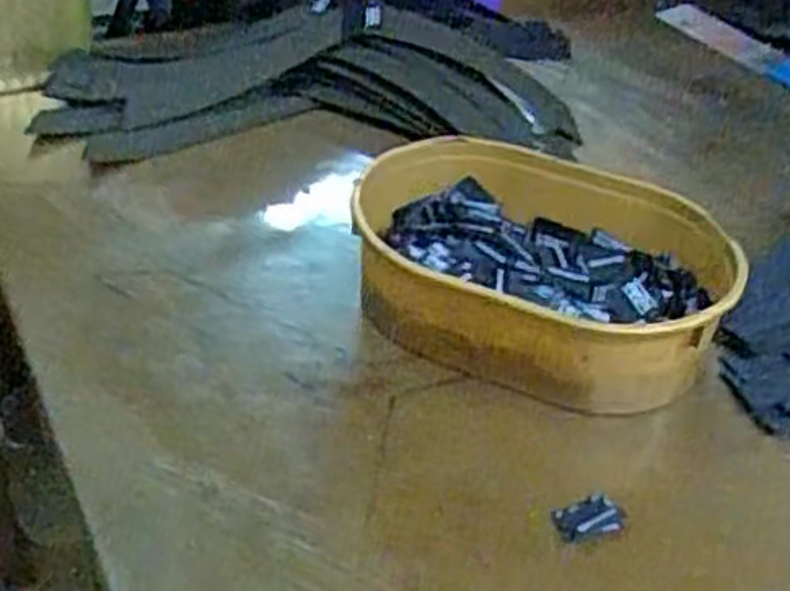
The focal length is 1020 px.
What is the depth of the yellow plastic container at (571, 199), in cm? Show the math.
Edge pixels: (353, 183), (743, 295)
Actual size ≈ 20.4 cm
Apparent size = √((743 - 353)² + (295 - 183)²) = 406 px
Depth = focal length · actual size / apparent size = 1020 · 20.4 / 406 = 51.3 cm
